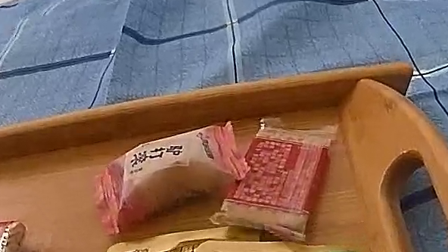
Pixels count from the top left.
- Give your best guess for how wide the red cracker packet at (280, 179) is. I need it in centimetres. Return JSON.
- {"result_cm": 3.3}
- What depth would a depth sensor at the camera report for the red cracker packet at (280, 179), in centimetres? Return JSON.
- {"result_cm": 23.8}
